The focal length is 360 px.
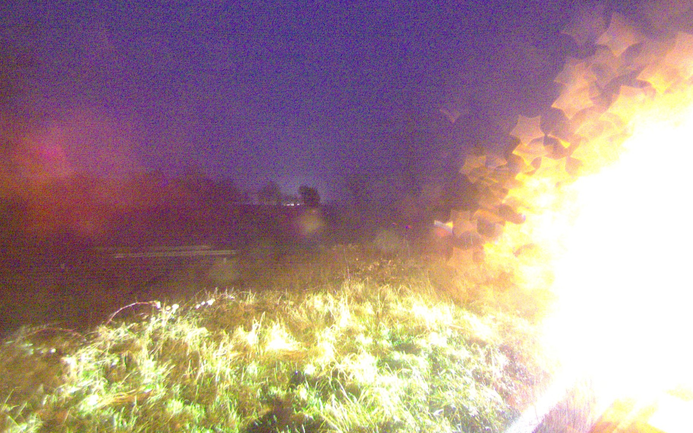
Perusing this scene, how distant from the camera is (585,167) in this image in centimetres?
2651

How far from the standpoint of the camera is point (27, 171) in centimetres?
2976

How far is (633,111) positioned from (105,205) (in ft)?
290

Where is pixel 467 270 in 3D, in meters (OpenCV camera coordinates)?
(2.85, 1.22, 8.64)

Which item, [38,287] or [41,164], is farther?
[41,164]

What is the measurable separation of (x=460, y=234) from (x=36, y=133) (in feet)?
176

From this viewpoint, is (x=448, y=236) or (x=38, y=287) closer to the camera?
(x=38, y=287)

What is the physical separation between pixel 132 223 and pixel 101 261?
174ft

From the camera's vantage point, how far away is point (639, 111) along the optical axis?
2081mm

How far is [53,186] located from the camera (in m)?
31.2

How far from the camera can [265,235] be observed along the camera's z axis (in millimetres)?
57475

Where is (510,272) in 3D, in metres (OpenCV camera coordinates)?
(3.34, 1.10, 7.43)

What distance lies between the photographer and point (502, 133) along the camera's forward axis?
2310 mm

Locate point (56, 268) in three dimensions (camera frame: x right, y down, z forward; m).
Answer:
(-20.22, 3.46, 25.03)

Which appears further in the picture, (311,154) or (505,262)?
(505,262)

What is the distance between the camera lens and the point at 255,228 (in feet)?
254

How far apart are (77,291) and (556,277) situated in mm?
23729

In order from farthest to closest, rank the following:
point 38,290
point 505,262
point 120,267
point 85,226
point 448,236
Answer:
point 85,226 → point 448,236 → point 120,267 → point 38,290 → point 505,262

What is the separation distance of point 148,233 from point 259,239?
27161mm

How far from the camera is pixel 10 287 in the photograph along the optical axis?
18.3 m

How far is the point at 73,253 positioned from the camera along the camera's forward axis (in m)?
34.8

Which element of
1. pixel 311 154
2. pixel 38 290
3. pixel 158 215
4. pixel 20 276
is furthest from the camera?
pixel 158 215

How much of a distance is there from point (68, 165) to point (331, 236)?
34.0 metres
